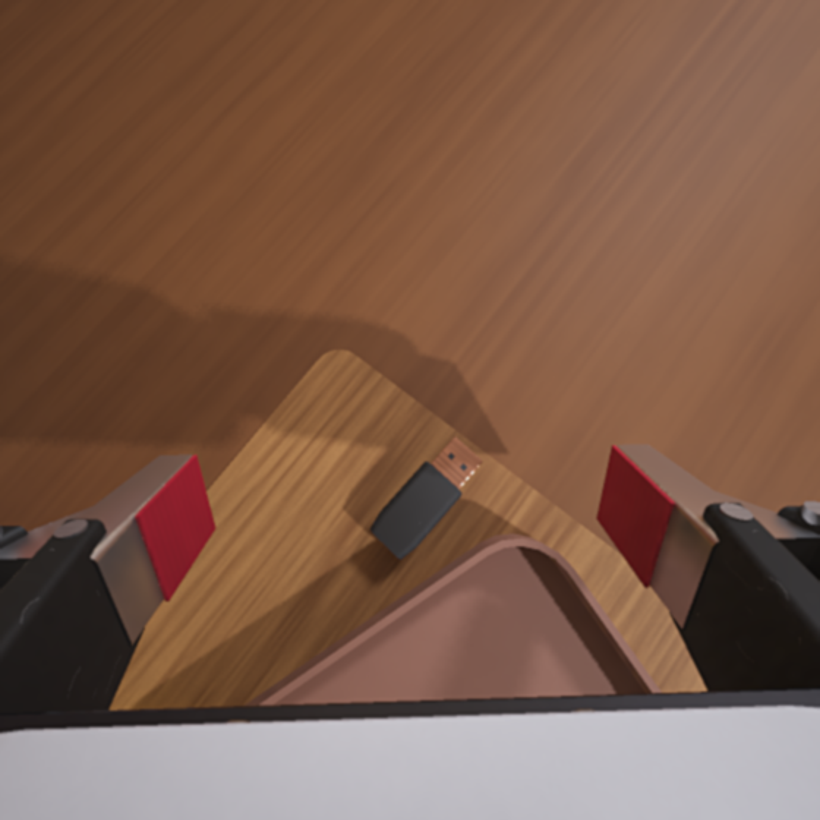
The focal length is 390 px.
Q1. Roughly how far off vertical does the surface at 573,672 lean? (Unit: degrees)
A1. 90

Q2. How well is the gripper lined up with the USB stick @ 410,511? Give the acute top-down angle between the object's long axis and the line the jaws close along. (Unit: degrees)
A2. 46

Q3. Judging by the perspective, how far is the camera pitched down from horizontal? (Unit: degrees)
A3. 78

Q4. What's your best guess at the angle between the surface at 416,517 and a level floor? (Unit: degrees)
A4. 0

